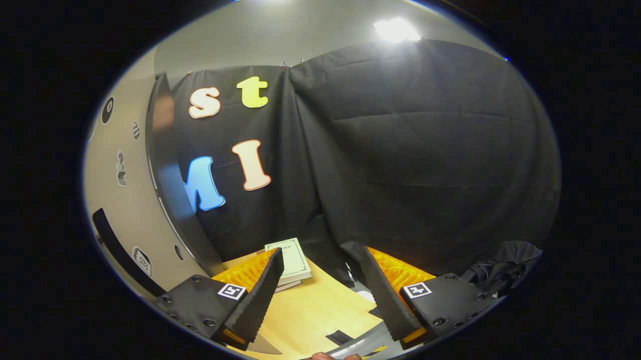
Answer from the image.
* **farther from viewpoint the pale book at <290, 260> vs pixel <220, 123>:** Pixel <220, 123>.
* **measured depth of pixel <429, 238>:** 61 cm.
* **pixel <374, 98> depth (from camera):** 61 cm.
* **deeper object, pixel <400, 169> vs pixel <393, 295>:** Pixel <400, 169>.
* **pixel <379, 176> distance from viewpoint:** 71 cm.
* **depth of pixel <202, 204>:** 65 cm.
